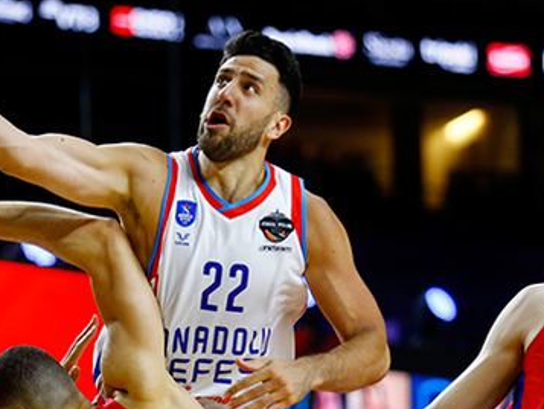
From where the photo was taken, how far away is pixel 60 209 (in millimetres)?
8707

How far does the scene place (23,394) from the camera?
7.59 metres

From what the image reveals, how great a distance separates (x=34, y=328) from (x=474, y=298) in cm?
1205

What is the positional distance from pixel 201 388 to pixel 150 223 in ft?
1.82

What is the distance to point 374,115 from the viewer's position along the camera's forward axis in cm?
3692

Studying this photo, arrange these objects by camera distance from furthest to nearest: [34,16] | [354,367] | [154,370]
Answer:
[34,16]
[354,367]
[154,370]

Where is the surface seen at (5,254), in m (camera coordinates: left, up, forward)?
(1.77, -0.33, 19.55)

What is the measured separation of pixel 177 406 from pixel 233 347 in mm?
1425

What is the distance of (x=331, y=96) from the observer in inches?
1411

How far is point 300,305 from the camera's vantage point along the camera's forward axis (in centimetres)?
985

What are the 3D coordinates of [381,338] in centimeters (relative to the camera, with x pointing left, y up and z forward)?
(-37, -45, 985)

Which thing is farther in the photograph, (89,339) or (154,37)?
(154,37)

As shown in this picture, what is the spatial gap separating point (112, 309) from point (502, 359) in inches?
63.5

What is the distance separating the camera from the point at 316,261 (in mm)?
9930

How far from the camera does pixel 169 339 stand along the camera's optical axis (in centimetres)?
943

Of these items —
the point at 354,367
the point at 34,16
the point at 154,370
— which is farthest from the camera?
the point at 34,16

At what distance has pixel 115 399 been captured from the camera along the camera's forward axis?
813 cm

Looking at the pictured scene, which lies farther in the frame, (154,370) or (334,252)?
(334,252)

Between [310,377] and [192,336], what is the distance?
68 centimetres

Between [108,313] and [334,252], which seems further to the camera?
[334,252]

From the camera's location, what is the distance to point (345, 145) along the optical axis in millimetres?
36762

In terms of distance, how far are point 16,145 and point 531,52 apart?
26564 mm

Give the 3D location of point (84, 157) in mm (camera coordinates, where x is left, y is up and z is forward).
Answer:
(574, 142, 9013)
